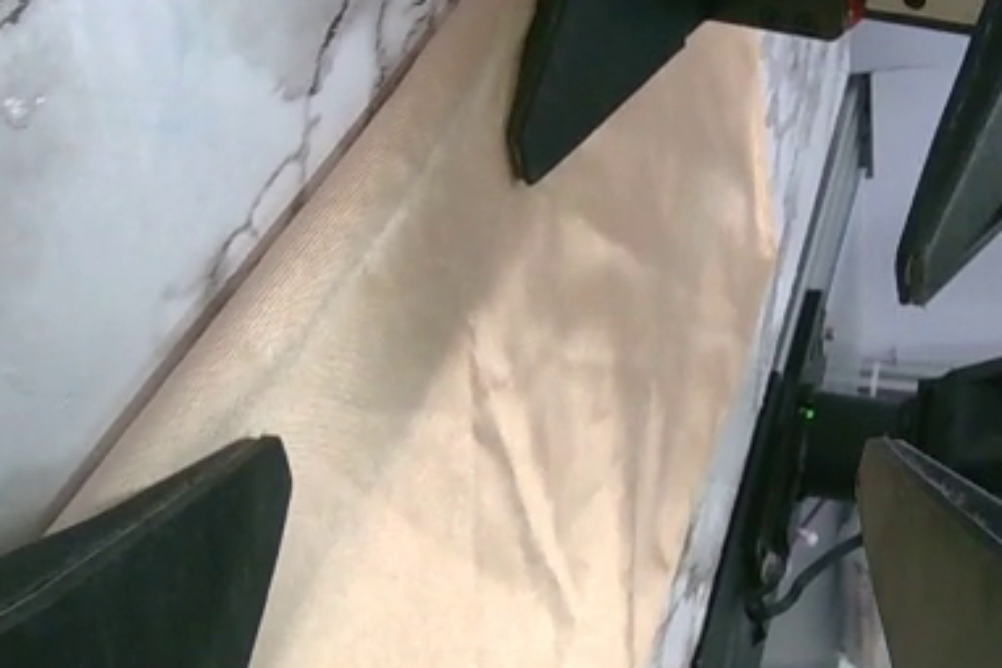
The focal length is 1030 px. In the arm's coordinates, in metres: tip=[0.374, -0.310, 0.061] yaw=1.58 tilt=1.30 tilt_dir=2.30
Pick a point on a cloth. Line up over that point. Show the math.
Cloth: pixel (490, 364)
Going straight down, the gripper lands at: (310, 431)
Error right in the image ≈ 0.065 m
Error up in the image ≈ -0.003 m
Image right, in the arm's axes = (cos(yaw), sin(yaw)) = (cos(1.58), sin(1.58)) = (-0.009, 1.000)
Image up, in the arm's axes = (-sin(yaw), cos(yaw)) = (-1.000, -0.009)
Move = error right × image right + error up × image up = 0.065 × (-0.009, 1.000) + (-0.003) × (-1.000, -0.009) = (0.002, 0.065) m
Target = tip + move = (0.374, -0.310) + (0.002, 0.065) = (0.376, -0.245) m
Distance to move = √(0.002² + 0.065²) = 0.065 m
Lined up already (within 0.02 m)? 0.065 ≥ 0.02, so no
